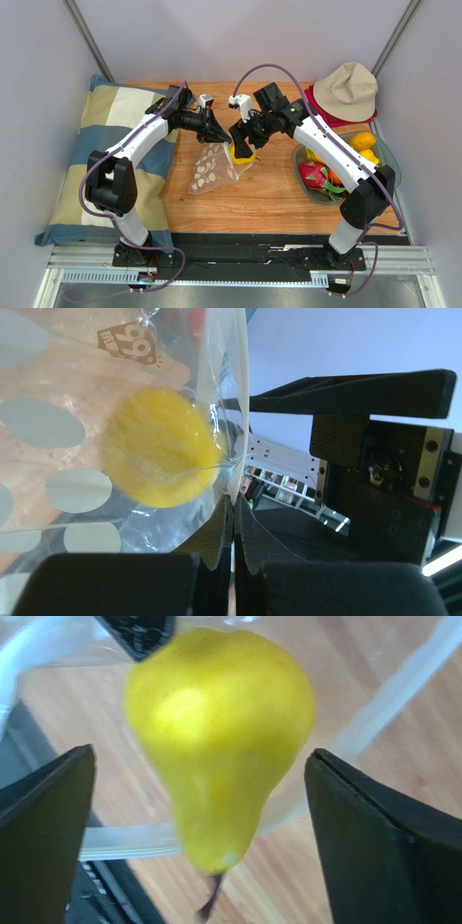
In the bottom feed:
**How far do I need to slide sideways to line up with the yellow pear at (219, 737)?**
Right 0.007 m.

